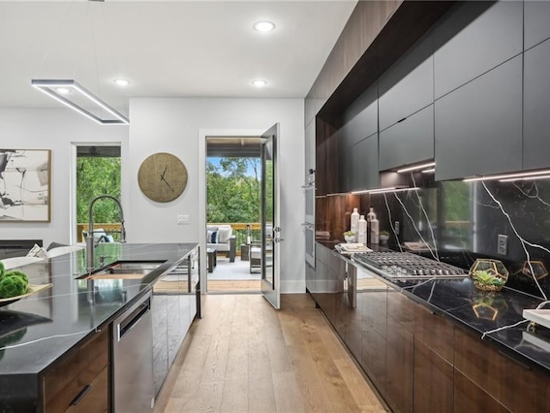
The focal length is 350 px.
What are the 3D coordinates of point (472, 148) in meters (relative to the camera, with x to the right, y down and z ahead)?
(0.93, -0.27, 1.69)

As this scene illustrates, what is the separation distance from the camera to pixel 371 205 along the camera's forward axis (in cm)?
382

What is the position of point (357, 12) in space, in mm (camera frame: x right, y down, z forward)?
(623, -1464, 2680)

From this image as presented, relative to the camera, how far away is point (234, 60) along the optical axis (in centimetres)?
372

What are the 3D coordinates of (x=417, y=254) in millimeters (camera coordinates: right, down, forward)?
(1124, 377, 2813)

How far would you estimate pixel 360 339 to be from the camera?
257 centimetres

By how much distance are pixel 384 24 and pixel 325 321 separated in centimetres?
289

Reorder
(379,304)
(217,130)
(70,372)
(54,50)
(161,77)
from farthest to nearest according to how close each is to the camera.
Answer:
(217,130), (161,77), (54,50), (379,304), (70,372)

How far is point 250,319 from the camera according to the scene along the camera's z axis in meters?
3.93

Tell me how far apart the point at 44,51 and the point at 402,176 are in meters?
3.64

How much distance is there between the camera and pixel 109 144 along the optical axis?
5.78 metres

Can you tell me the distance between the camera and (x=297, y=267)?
16.7 ft

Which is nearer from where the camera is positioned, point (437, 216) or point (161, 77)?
point (437, 216)

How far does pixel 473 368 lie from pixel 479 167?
873 mm

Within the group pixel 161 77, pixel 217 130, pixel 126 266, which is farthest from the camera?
pixel 217 130

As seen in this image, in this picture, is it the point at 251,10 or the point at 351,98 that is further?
the point at 351,98

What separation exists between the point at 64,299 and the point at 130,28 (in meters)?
2.46

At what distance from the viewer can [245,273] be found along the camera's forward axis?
21.9 ft

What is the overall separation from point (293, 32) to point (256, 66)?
833mm

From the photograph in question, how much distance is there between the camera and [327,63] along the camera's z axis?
367cm

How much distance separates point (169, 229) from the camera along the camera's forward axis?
5.00 meters

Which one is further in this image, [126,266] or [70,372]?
[126,266]

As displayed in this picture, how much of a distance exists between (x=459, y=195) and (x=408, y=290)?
876 mm
